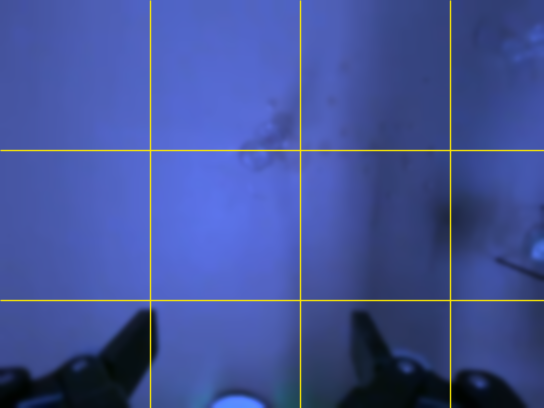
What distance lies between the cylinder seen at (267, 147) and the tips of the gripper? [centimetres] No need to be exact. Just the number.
43
